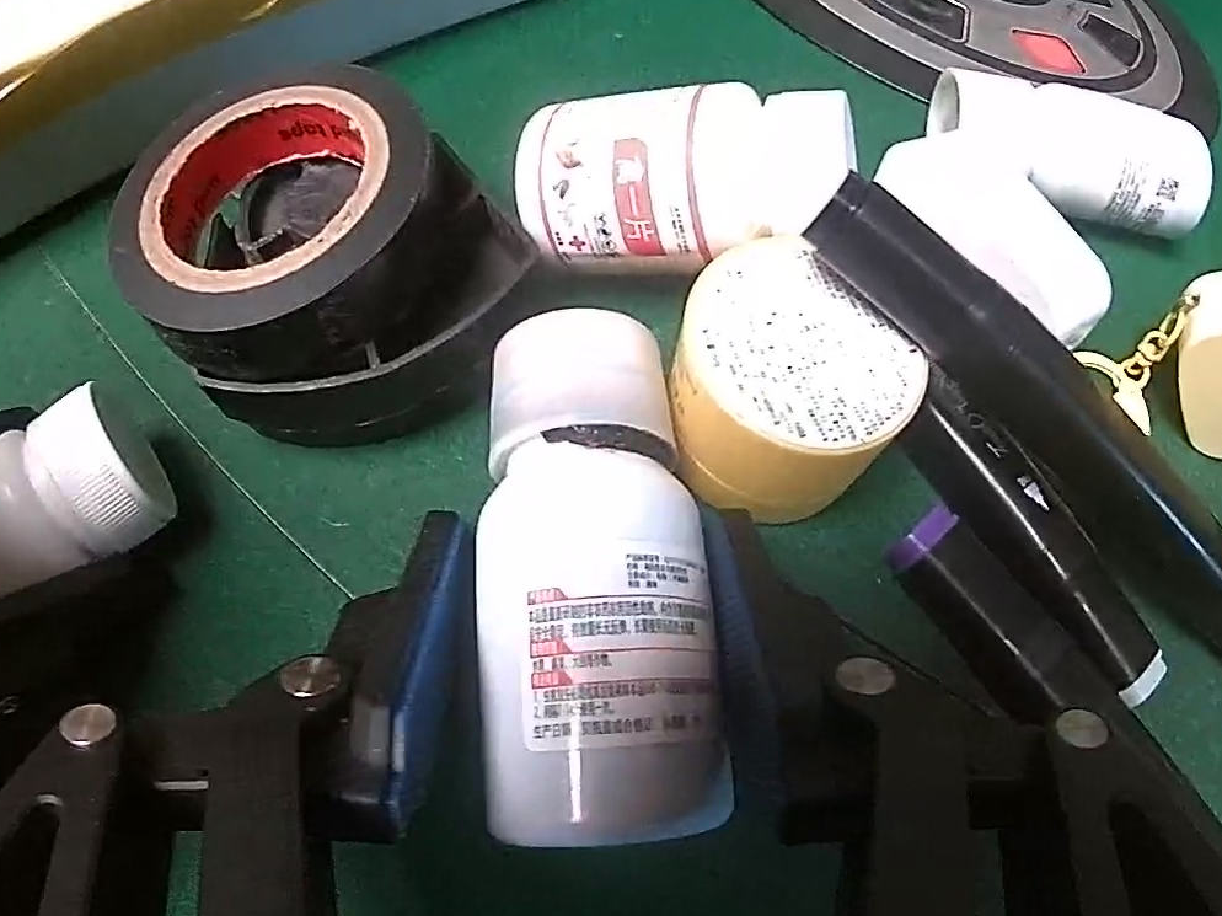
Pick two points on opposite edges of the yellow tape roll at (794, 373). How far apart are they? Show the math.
Actual size ~ 3.9 cm
Opposite edges: (686, 303), (861, 474)
Size in the image = sqrt((861 - 686)**2 + (474 - 303)**2) = 245 px
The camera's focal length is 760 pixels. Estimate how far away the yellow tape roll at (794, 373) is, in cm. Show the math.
Depth = focal length * actual size / size in the image = 760 * 3.9 / 245 = 12.1 cm
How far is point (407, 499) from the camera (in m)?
0.136
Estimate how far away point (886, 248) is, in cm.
10.9
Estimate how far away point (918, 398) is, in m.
0.111
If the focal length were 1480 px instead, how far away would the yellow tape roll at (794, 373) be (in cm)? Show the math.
Depth = focal length * actual size / size in the image = 1480 * 3.9 / 245 = 23.6 cm
